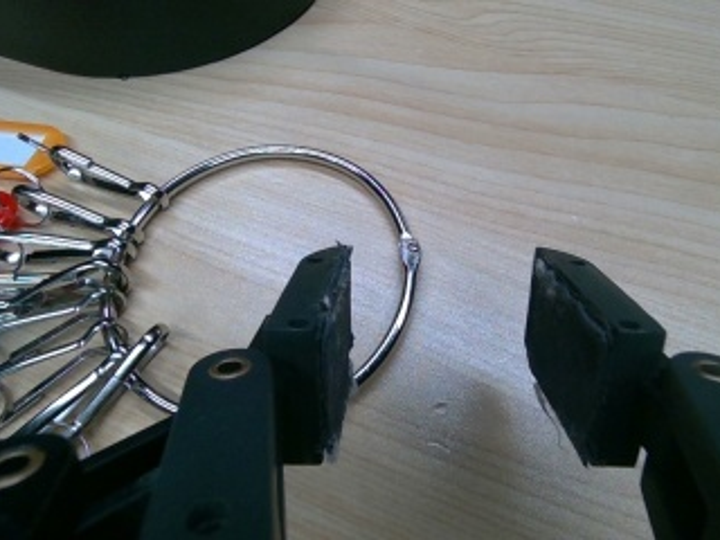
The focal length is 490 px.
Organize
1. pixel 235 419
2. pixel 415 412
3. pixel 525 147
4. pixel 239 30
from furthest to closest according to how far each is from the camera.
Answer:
pixel 239 30, pixel 525 147, pixel 415 412, pixel 235 419

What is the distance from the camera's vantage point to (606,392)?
0.232ft

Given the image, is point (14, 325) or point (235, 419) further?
point (14, 325)

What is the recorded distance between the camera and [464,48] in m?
0.188

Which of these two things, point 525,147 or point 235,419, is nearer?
point 235,419

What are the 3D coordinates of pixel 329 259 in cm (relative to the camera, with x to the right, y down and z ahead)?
(-0.6, -0.2, 9.7)

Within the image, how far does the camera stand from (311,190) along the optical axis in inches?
6.14

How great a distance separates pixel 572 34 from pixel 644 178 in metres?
0.076

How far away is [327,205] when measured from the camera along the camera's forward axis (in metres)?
0.153

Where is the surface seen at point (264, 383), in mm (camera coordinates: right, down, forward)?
(-13, 15, 68)

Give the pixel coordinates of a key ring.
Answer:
(374, 212)

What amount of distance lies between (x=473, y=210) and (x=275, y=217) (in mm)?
61

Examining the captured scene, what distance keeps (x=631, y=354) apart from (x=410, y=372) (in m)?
0.064

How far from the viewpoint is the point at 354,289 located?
138 millimetres

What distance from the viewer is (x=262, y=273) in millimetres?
142

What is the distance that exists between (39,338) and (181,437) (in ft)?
0.312

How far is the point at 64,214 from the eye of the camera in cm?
15.1

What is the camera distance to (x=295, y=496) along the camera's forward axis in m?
0.113
